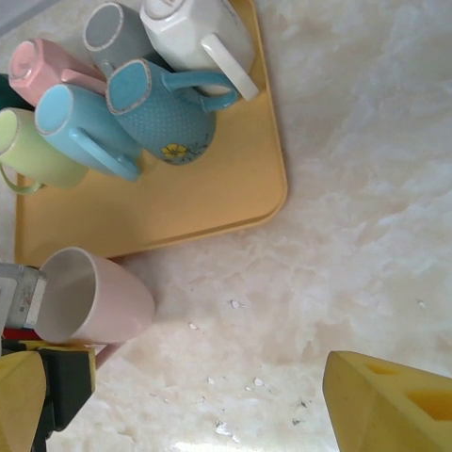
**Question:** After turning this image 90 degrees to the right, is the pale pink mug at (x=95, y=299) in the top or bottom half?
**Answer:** top

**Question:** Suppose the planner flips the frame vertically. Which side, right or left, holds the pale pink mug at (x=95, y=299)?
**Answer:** left

